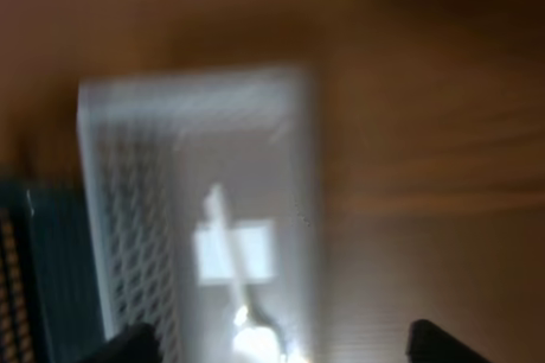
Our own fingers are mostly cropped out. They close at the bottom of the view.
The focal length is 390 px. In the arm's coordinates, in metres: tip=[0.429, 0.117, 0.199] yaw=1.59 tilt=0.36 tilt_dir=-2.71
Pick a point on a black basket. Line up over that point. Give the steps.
Black basket: pixel (12, 290)
Where the gripper would land: (318, 229)
Error right in the picture ≈ -0.247 m
Error up in the picture ≈ -0.052 m
Picture right, in the arm's axes = (cos(yaw), sin(yaw)) = (cos(1.59), sin(1.59)) = (-0.019, 1.000)
Picture up, in the arm's axes = (-sin(yaw), cos(yaw)) = (-1.000, -0.019)
Move = error right × picture right + error up × picture up = -0.247 × (-0.019, 1.000) + (-0.052) × (-1.000, -0.019) = (0.057, -0.246) m
Target = tip + move = (0.429, 0.117) + (0.057, -0.246) = (0.486, -0.129) m
Length of the move = √(0.057² + (-0.246)²) = 0.253 m
Lined up to begin with (within 0.02 m)? 0.253 ≥ 0.02, so no
